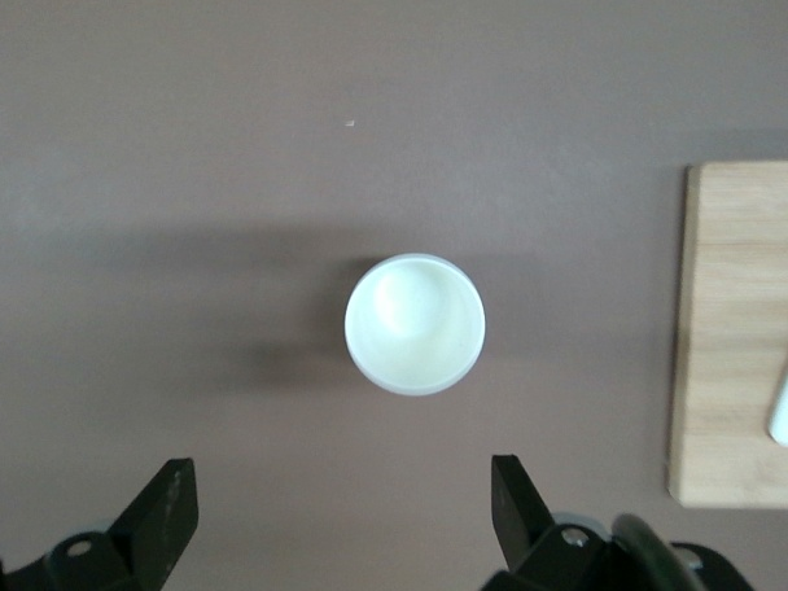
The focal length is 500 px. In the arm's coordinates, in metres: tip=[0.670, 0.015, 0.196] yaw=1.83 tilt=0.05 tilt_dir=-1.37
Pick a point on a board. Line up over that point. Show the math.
Board: pixel (729, 333)
Going straight down, the gripper lands at: (365, 363)
Offset right in the image ≈ 0.242 m
Offset up in the image ≈ 0.003 m
Image right, in the arm's axes = (cos(yaw), sin(yaw)) = (cos(1.83), sin(1.83)) = (-0.256, 0.967)
Image up, in the arm's axes = (-sin(yaw), cos(yaw)) = (-0.967, -0.256)
Move = offset right × image right + offset up × image up = 0.242 × (-0.256, 0.967) + 0.003 × (-0.967, -0.256) = (-0.065, 0.233) m
Target = tip + move = (0.670, 0.015) + (-0.065, 0.233) = (0.605, 0.248) m
Distance to move = √((-0.065)² + 0.233²) = 0.242 m
Lined up before moving (within 0.02 m)? 0.242 ≥ 0.02, so no
